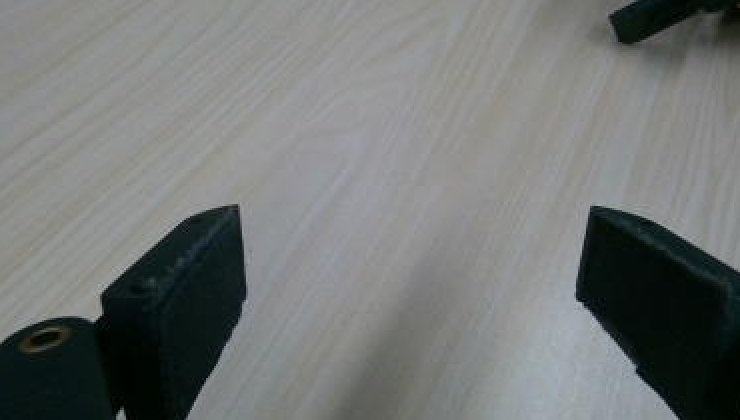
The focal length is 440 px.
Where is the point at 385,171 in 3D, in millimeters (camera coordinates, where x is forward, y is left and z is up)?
(210, -7, 19)

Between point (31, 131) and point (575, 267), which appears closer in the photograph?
point (575, 267)

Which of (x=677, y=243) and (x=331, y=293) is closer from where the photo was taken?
(x=677, y=243)

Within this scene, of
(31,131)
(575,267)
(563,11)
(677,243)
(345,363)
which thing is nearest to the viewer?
(677,243)

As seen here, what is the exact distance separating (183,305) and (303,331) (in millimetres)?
106

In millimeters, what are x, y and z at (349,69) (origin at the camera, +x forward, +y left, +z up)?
(244, 12, 80)

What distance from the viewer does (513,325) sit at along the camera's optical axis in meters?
0.17

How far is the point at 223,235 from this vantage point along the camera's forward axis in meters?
0.09

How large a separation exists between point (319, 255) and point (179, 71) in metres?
0.14

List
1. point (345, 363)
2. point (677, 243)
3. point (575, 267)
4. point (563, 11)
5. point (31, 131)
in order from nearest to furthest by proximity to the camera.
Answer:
1. point (677, 243)
2. point (345, 363)
3. point (575, 267)
4. point (31, 131)
5. point (563, 11)

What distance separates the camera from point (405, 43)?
256 millimetres

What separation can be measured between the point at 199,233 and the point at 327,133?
145mm

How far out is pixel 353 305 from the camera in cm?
17.7

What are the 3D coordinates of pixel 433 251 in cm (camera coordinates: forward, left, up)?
(19.0, -2.8, -1.8)

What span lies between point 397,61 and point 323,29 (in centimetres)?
5.1

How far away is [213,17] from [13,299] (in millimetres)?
184

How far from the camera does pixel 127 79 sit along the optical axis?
23.5 cm

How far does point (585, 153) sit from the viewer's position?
0.22m

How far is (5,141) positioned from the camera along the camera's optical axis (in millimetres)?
212

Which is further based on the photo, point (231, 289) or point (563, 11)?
point (563, 11)

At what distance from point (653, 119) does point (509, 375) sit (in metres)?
0.17

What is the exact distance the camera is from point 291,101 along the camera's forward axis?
0.755 ft

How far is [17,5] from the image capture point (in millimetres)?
264
